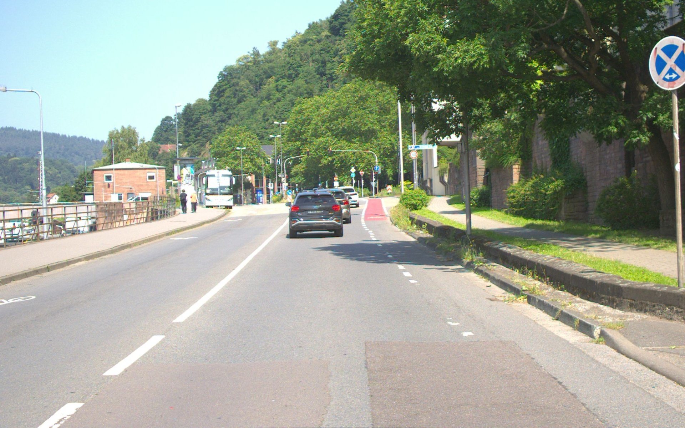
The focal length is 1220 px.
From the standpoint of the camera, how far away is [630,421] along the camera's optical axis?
8151mm

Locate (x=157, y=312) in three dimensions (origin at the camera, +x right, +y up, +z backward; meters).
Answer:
(-2.42, -1.35, -16.20)

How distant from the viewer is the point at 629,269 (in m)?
17.7

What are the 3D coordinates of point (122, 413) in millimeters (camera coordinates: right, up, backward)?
(-1508, -1405, -8482)

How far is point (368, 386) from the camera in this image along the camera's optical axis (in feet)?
31.5

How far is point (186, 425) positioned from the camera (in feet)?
26.6

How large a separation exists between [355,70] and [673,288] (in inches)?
562

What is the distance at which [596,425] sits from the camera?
799 cm

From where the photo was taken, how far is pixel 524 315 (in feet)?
49.4

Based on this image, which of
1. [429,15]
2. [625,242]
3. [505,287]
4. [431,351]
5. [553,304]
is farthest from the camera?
[625,242]

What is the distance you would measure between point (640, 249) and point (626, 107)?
185 inches

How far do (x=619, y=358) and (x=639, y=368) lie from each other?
537 millimetres

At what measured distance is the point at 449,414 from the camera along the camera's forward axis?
8.43m

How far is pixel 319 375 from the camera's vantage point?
32.9ft

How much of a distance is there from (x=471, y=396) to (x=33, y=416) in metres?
3.16

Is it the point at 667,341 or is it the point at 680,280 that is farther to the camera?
the point at 680,280

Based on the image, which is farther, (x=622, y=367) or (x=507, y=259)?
(x=507, y=259)

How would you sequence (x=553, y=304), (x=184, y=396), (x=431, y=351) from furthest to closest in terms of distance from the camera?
(x=553, y=304)
(x=431, y=351)
(x=184, y=396)

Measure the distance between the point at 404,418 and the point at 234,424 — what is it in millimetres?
1146

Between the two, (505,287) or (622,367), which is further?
(505,287)

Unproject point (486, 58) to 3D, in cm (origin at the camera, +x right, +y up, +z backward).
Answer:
(261, 268, -2184)

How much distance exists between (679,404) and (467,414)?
1.62 metres

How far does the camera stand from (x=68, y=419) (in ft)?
27.3
